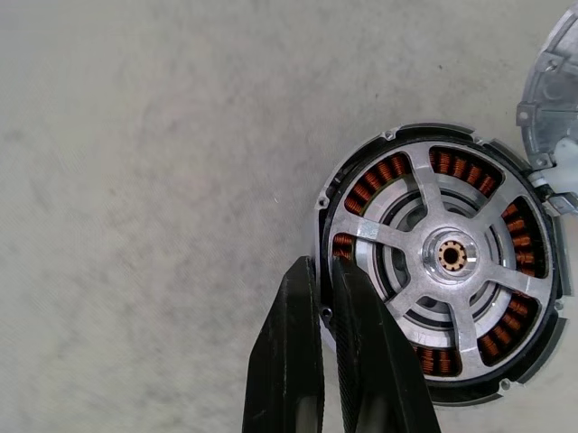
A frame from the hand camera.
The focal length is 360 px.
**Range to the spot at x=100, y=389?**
5.4 inches

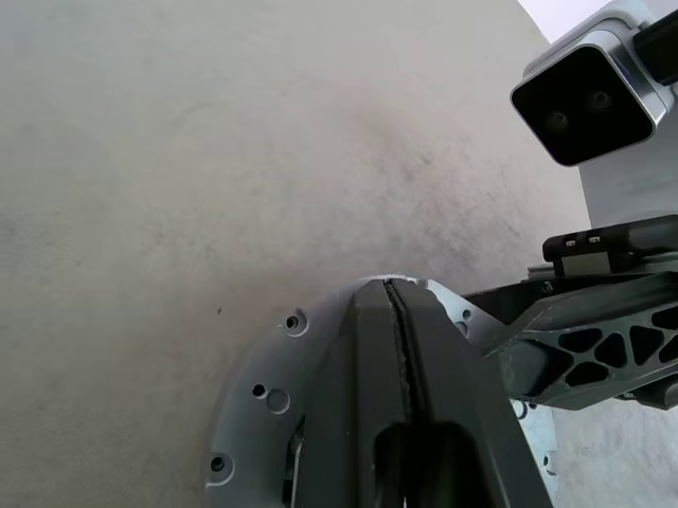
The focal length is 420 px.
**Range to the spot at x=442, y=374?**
2.5 inches

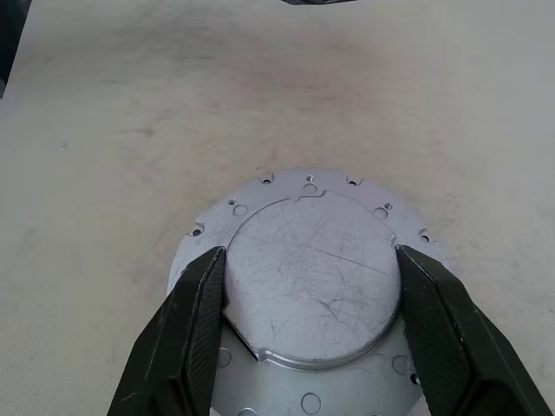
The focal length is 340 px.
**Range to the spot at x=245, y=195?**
4.8 inches

